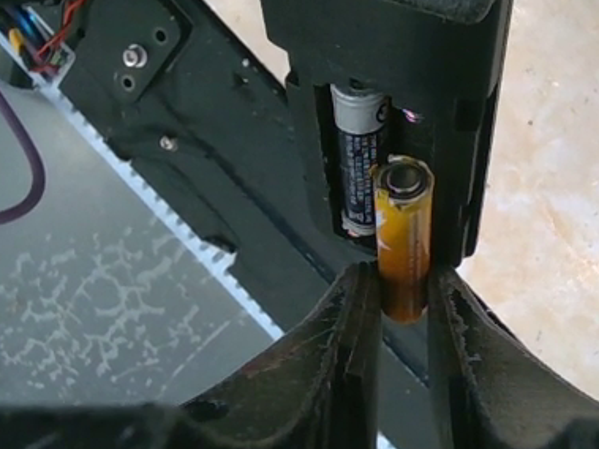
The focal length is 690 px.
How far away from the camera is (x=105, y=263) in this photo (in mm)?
498

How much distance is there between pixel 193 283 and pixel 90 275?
8.6 cm

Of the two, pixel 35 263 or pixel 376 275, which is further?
pixel 35 263

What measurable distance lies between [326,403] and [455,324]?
32mm

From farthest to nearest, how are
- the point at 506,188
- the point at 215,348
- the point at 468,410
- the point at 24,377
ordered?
the point at 24,377
the point at 215,348
the point at 506,188
the point at 468,410

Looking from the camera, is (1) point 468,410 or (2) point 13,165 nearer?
(1) point 468,410

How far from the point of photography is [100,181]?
469 mm

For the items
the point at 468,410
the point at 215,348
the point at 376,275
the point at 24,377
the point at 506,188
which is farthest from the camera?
the point at 24,377

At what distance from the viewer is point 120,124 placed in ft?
1.438

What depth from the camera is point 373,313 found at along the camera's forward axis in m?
0.119

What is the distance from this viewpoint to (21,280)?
54.7 cm

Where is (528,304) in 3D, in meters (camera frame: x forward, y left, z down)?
(0.363, -0.125, 0.044)

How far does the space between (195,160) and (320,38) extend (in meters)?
0.326

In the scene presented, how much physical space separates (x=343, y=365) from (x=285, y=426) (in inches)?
1.06

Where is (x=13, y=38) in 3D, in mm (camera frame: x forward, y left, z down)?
(448, 173, -115)

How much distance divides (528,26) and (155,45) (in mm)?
209

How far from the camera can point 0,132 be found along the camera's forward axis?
49.7cm

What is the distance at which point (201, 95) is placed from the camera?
406 mm

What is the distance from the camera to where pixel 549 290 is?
13.93 inches

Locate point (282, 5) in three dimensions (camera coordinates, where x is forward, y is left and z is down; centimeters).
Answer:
(10.1, 0.2, -3.2)

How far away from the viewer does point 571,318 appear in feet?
1.164

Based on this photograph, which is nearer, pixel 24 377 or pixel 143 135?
pixel 143 135

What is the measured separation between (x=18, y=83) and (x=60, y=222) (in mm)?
97
